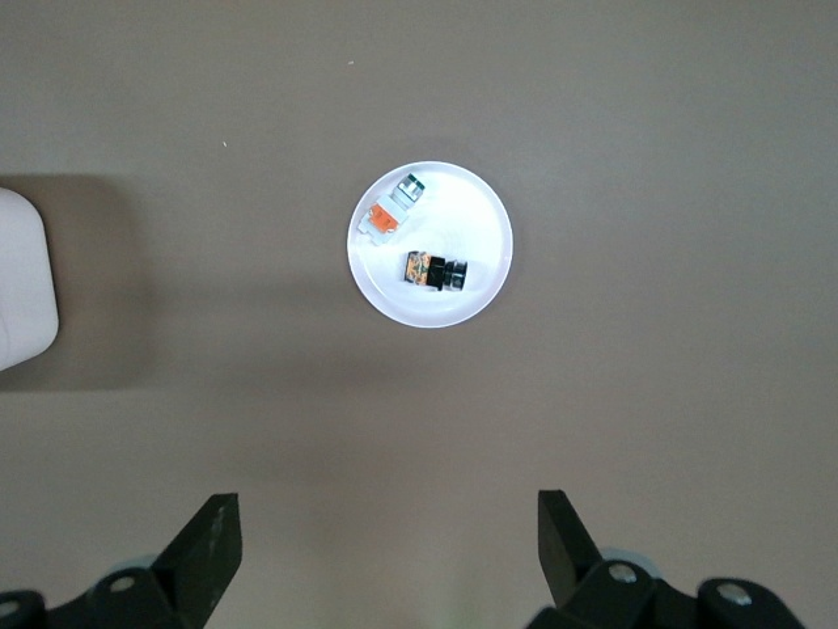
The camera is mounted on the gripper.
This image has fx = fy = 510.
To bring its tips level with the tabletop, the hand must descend 17.2 in.
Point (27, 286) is 2.2 in above the tabletop.
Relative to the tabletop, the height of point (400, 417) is 0.0 in.
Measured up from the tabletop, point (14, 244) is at 2.7 in.
